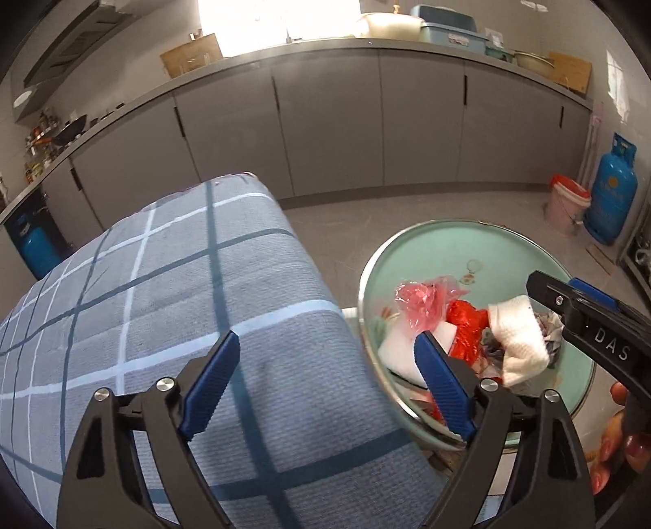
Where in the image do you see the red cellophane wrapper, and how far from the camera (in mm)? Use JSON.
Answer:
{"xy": [420, 303], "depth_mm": 191}

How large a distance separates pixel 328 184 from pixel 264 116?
17.13 inches

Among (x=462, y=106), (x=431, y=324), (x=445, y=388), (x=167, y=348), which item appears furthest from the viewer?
(x=462, y=106)

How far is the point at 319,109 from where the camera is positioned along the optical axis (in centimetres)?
87.6

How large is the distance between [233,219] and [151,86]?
166.6cm

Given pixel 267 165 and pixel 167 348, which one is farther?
pixel 267 165

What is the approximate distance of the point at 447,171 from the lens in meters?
1.098

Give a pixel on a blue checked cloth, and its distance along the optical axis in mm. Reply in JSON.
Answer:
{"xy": [162, 305], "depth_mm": 189}

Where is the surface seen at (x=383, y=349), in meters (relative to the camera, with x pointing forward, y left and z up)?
(0.189, -0.046, -0.065)

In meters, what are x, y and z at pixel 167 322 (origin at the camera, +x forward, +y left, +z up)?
(0.176, 0.132, -0.045)

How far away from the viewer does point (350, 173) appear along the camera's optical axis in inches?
43.10

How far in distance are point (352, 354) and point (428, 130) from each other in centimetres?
114.0

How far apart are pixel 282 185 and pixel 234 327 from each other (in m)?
1.038

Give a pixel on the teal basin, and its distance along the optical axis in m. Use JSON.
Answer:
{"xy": [446, 252], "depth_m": 0.247}

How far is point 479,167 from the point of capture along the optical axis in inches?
42.35

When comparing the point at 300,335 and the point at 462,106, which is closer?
the point at 300,335

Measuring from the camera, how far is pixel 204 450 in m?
0.104

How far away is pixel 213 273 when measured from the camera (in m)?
0.210

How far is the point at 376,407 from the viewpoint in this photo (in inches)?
4.70

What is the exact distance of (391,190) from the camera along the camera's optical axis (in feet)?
3.847
